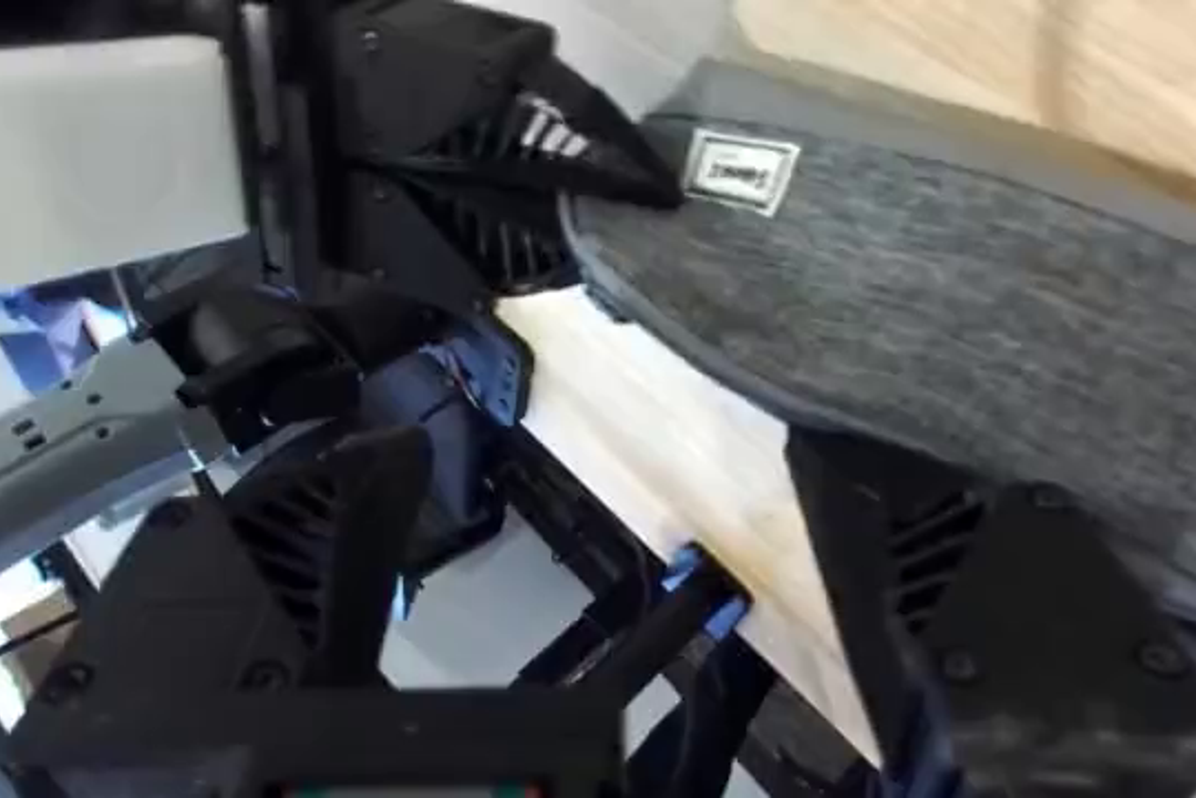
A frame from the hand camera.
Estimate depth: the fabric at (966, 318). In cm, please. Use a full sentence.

Relative to the camera, the fabric at (966, 318) sits at a depth of 18.1cm.

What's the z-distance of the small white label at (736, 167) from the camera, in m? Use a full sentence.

From the viewpoint of this photo, the small white label at (736, 167) is 0.235m away.

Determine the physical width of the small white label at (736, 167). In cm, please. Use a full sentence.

The true width of the small white label at (736, 167) is 2.0cm.

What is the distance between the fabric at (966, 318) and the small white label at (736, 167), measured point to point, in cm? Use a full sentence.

From the fabric at (966, 318) to the small white label at (736, 167) it is 8.4cm.

